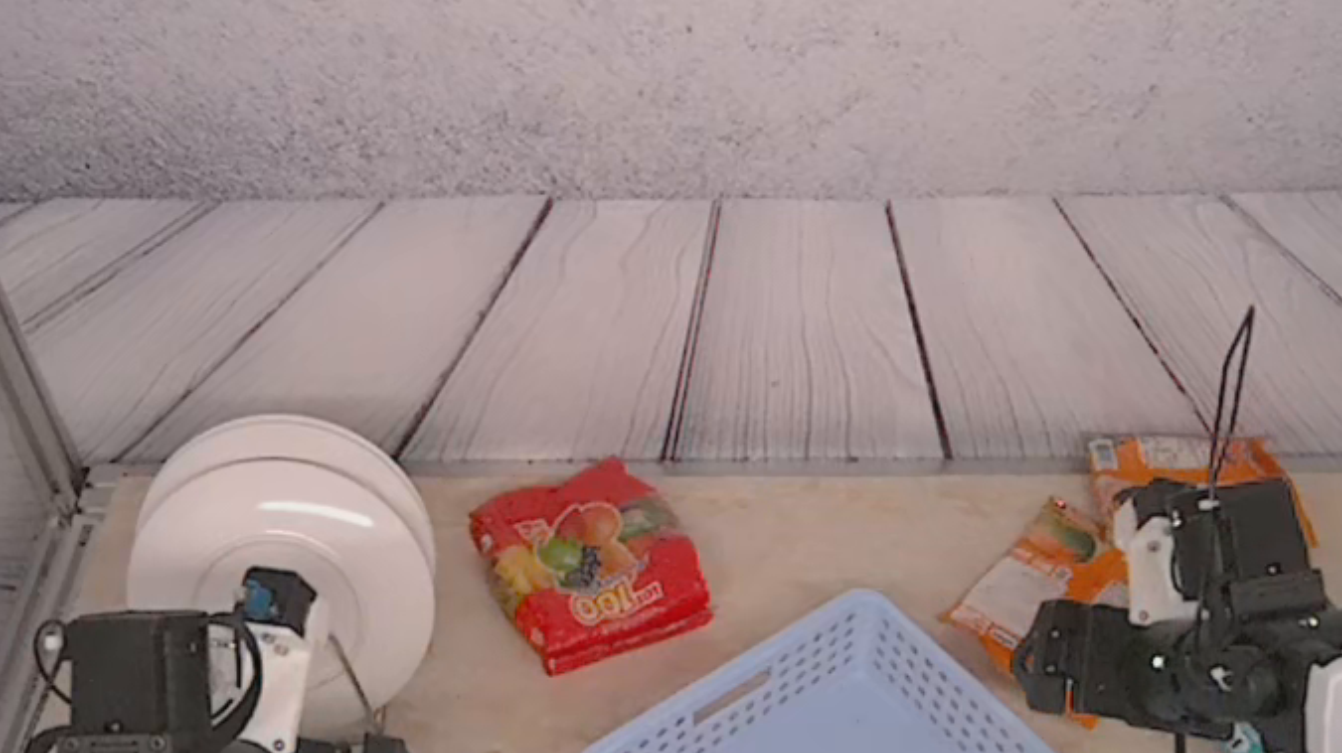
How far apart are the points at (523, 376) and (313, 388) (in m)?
0.173
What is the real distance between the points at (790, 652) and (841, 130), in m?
0.361
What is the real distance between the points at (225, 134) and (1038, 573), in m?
0.668
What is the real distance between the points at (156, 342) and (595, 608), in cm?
41.4
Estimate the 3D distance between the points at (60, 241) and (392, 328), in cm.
24.6
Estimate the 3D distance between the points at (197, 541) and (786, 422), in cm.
49.0
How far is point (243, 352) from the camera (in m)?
1.179
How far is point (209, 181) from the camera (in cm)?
106.5
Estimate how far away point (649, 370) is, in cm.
119.3
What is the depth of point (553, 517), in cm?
113.6
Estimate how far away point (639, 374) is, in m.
1.195
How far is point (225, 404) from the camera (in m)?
1.221
